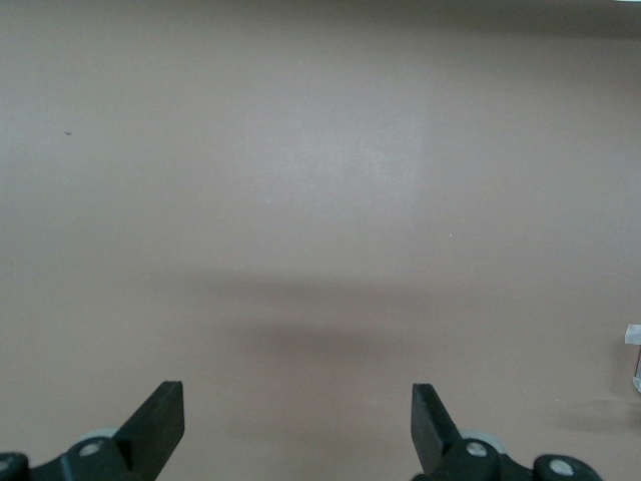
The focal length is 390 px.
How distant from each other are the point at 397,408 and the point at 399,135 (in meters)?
0.41

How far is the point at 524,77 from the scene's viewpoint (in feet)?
1.82

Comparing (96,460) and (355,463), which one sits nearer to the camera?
(96,460)

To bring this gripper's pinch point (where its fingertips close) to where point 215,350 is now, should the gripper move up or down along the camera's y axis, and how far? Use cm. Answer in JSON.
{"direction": "down", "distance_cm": 10.0}

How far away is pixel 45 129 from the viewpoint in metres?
0.57

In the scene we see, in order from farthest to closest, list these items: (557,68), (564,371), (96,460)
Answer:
(564,371)
(557,68)
(96,460)

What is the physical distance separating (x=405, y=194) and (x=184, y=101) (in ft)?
1.15

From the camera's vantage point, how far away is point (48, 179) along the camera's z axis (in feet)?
1.90

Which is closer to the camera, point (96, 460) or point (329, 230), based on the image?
point (96, 460)

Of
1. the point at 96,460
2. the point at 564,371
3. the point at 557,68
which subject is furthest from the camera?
the point at 564,371

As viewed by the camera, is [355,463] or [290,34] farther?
[355,463]

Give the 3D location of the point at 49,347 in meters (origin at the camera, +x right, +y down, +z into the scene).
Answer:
(-0.429, 0.160, 0.602)

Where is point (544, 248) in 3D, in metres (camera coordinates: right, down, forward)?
(0.329, 0.005, 0.574)

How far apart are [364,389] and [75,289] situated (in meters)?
0.47

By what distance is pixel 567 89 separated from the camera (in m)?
0.55

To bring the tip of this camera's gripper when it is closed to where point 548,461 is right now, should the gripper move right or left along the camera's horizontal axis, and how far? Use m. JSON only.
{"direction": "right", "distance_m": 0.067}

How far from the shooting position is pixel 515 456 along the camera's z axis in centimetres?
60.2

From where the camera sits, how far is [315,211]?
576 mm

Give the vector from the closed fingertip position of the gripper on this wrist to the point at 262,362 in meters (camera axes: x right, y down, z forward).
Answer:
(-0.083, 0.118, 0.433)

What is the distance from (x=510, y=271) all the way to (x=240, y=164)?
43.1 centimetres

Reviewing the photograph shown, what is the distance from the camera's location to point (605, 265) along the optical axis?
575 mm

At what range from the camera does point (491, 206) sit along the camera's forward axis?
57.1 centimetres

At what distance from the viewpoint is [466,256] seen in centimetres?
57.8

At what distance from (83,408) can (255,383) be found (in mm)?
279

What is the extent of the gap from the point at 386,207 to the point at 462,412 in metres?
0.34

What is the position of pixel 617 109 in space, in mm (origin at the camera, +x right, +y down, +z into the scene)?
(424, -195, 555)

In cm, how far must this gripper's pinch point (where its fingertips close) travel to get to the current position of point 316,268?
42.0
